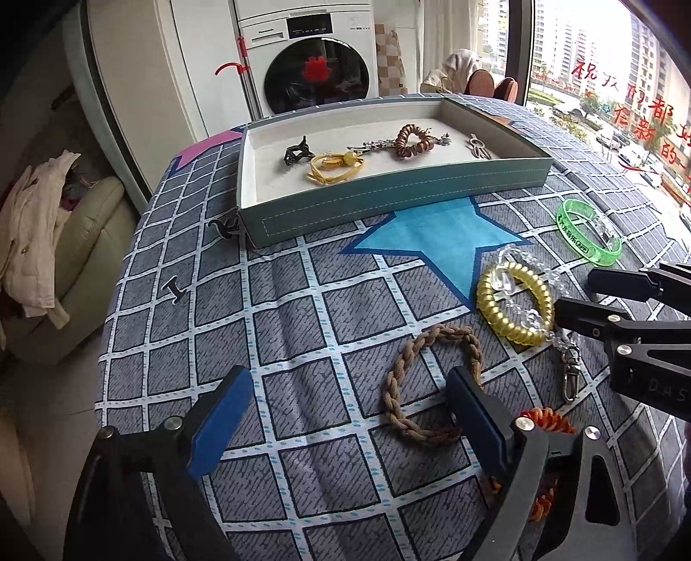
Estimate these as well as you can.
Find the distance between the teal tray located at column 402, row 202 and the washing machine located at column 319, row 73.
about 117.6 cm
I want to know how far the spot at column 482, row 385 is from the camera.
about 11.2 cm
In this picture, how far from the camera is the spot at column 410, row 259?
about 16.1 cm
distance from the spot at column 433, row 275 to the spot at column 343, row 368?
about 7.6 cm
which is nearer, the washing machine located at column 319, row 73 or the teal tray located at column 402, row 202
the teal tray
camera to the spot at column 343, row 368 distance pls
about 12.4 cm
